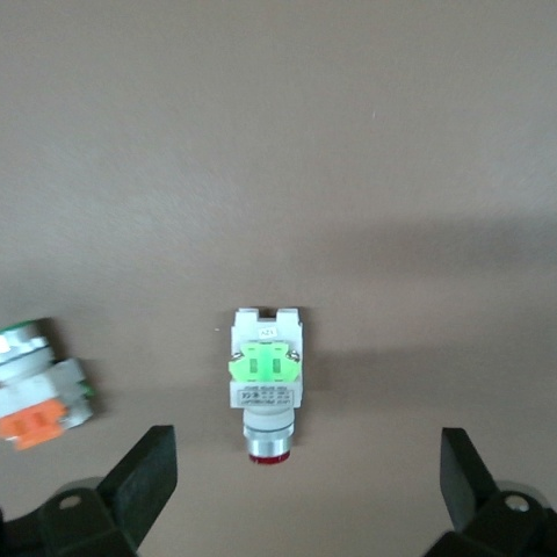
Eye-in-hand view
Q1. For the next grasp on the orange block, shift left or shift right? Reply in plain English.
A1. In this image, the orange block sits on the gripper's left.

